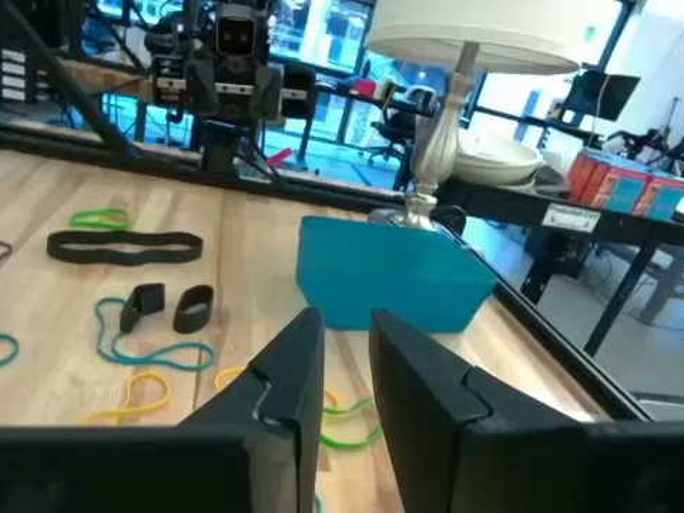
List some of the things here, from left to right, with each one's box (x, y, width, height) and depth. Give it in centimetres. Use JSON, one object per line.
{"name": "green rubber band", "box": [68, 208, 63, 23], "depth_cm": 52.8}
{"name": "teal resistance cord", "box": [94, 298, 121, 74], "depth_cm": 33.4}
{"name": "black elastic band", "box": [120, 284, 45, 49], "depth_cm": 38.1}
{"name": "black elastic band", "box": [174, 285, 40, 48], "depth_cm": 40.7}
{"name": "teal fabric bin", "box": [296, 217, 201, 115], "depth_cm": 40.5}
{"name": "black office chair", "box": [363, 88, 73, 77], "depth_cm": 482.9}
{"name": "table lamp", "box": [366, 0, 238, 229], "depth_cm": 47.6}
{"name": "white bowl", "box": [453, 130, 89, 55], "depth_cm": 131.7}

